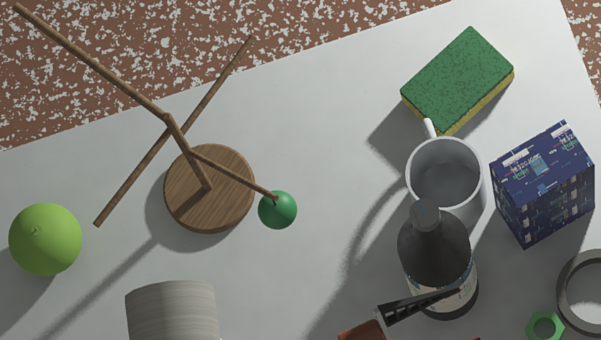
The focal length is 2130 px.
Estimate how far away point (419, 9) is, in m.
3.480
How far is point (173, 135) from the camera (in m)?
2.268
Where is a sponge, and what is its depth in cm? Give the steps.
Location: (458, 82)
Endpoints: (419, 117), (495, 48)
Span in the image = √((495 - 419)² + (117 - 48)²) = 103 px
Actual span ≈ 11.8 cm
Distance = focal length × actual span / span in the image = 2130 × 11.8 / 103 = 244.0 cm
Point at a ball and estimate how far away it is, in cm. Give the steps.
Location: (278, 212)
Endpoints: (259, 218), (294, 201)
Span in the image = √((294 - 259)² + (218 - 201)²) = 39 px
Actual span ≈ 4.2 cm
Distance = focal length × actual span / span in the image = 2130 × 4.2 / 39 = 229.4 cm
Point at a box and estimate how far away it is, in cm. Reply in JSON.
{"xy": [543, 184], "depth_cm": 225.2}
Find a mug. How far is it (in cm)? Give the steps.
Location: (448, 176)
Endpoints: (410, 156), (486, 192)
Span in the image = √((486 - 410)² + (192 - 156)²) = 84 px
Actual span ≈ 9.4 cm
Distance = focal length × actual span / span in the image = 2130 × 9.4 / 84 = 238.4 cm
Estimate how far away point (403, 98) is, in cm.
245.6
